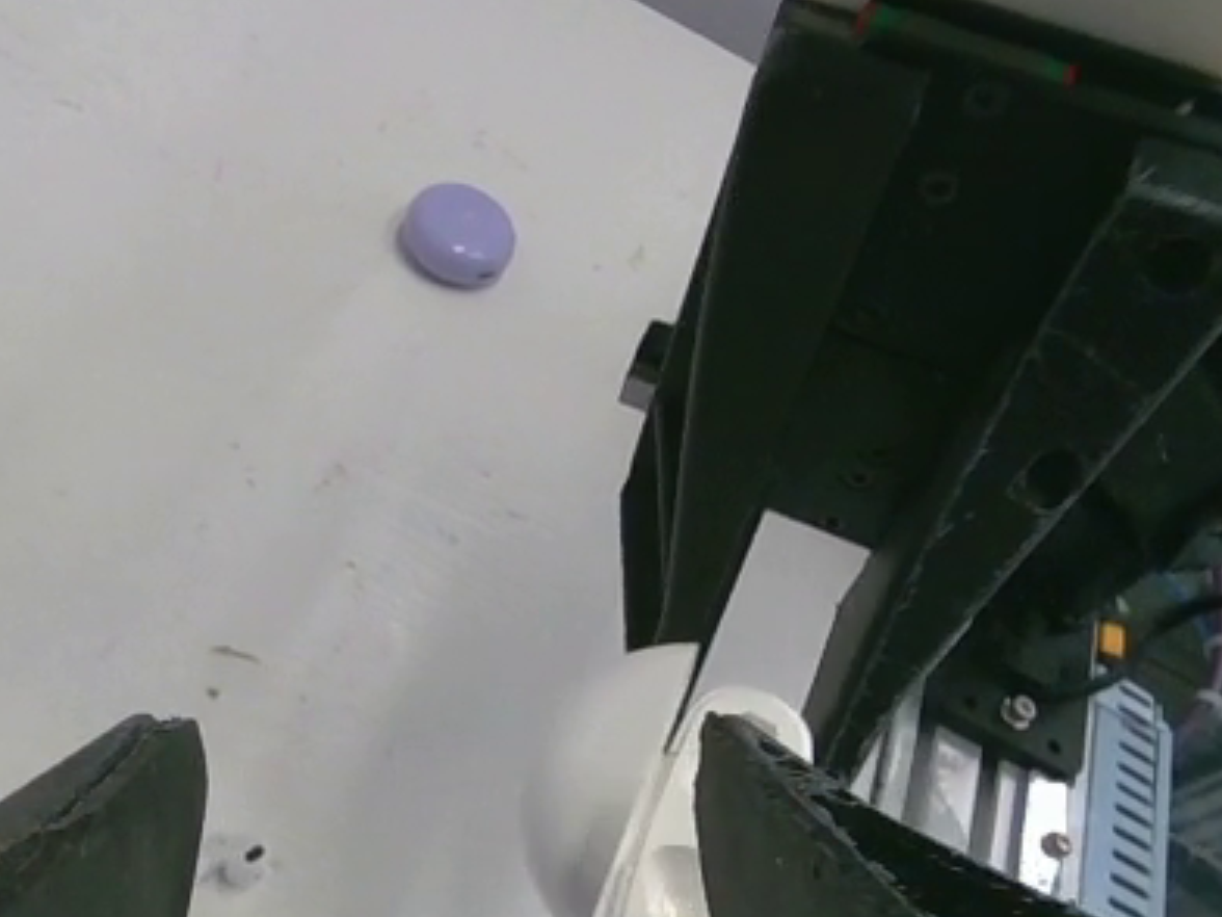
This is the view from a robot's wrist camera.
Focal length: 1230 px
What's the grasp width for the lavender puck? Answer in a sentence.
The lavender puck measures 0.05 m across.

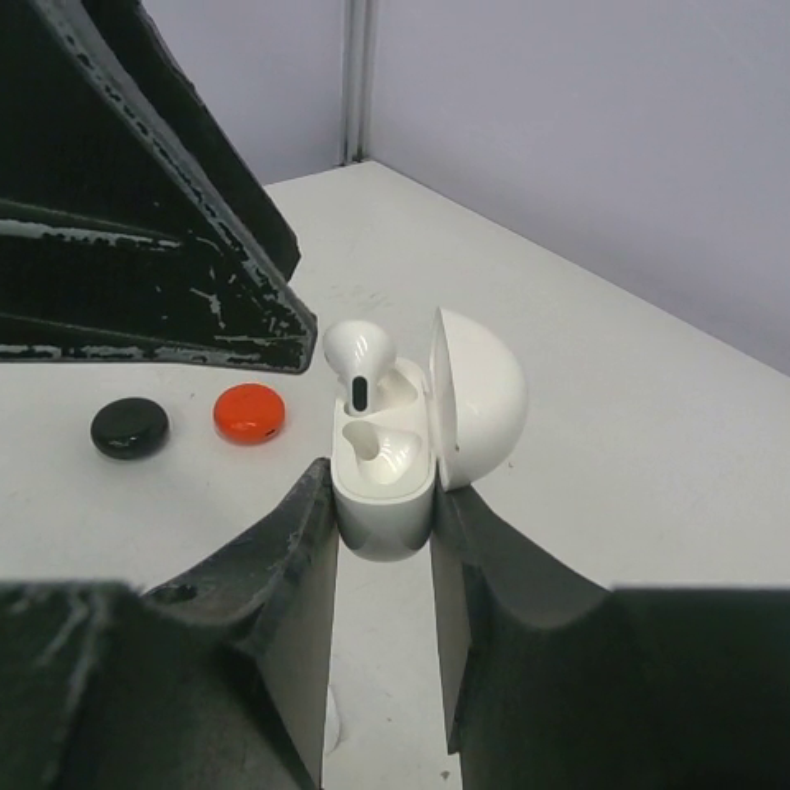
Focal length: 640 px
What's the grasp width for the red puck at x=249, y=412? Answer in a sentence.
The red puck at x=249, y=412 measures 0.05 m across.

